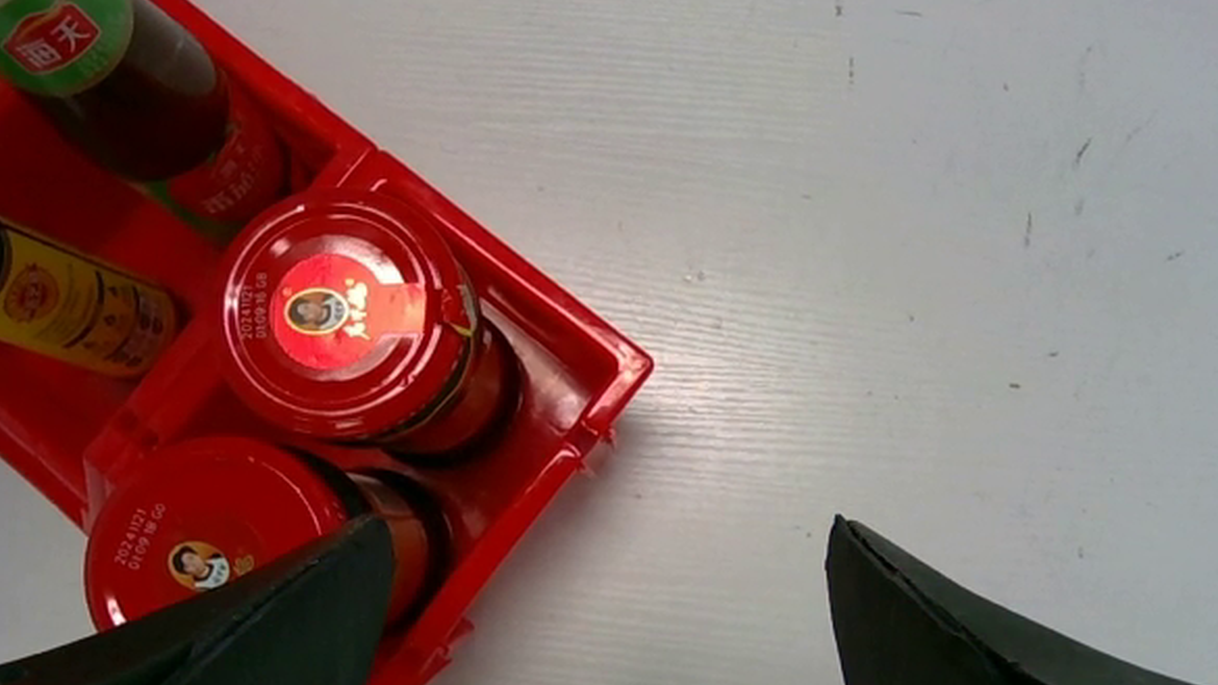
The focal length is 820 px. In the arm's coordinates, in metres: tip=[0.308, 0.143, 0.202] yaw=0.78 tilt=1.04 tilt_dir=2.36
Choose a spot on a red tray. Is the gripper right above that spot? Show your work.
Red tray: at (73, 427)
Where the gripper would land: (636, 558)
Error right in the picture ≈ -0.226 m
Error up in the picture ≈ 0.049 m
Picture right, in the arm's axes = (cos(yaw), sin(yaw)) = (cos(0.78), sin(0.78)) = (0.711, 0.703)
Picture up, in the arm's axes = (-sin(yaw), cos(yaw)) = (-0.703, 0.711)
Move = error right × picture right + error up × picture up = -0.226 × (0.711, 0.703) + 0.049 × (-0.703, 0.711) = (-0.195, -0.124) m
New position = tip + move = (0.308, 0.143) + (-0.195, -0.124) = (0.113, 0.019) m
Length of the move = √((-0.195)² + (-0.124)²) = 0.231 m
Lined up (within 0.02 m)? 0.231 ≥ 0.02, so no
